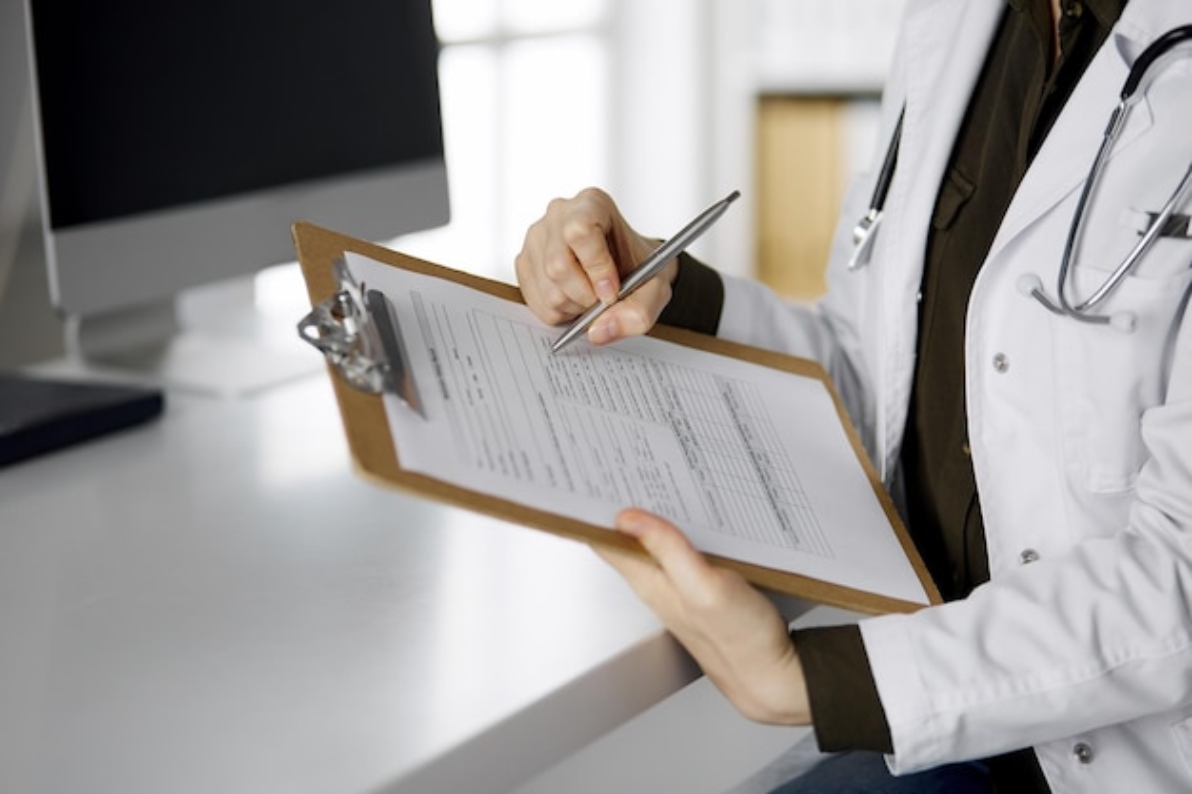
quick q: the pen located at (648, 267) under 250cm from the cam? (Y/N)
Y.
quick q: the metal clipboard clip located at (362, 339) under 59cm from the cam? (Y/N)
N.
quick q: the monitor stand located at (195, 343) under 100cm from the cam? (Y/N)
N.
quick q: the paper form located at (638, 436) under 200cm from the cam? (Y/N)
Y.
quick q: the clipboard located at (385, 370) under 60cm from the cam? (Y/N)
N.
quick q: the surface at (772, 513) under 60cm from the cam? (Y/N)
N.
